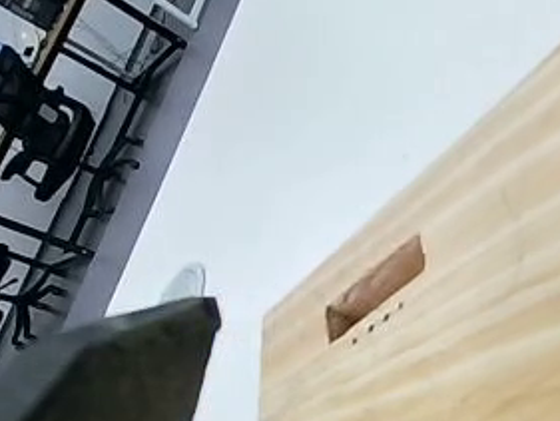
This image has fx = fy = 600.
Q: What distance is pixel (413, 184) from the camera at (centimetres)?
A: 20.2
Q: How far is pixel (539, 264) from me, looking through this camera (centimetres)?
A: 13.1
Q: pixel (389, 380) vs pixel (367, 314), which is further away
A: pixel (367, 314)
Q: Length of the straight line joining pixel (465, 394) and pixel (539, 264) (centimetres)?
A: 3.5
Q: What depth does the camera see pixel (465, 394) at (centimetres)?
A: 13.4
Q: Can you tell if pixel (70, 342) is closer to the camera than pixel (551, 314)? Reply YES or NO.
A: YES
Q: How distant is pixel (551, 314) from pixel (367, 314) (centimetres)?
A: 7.4
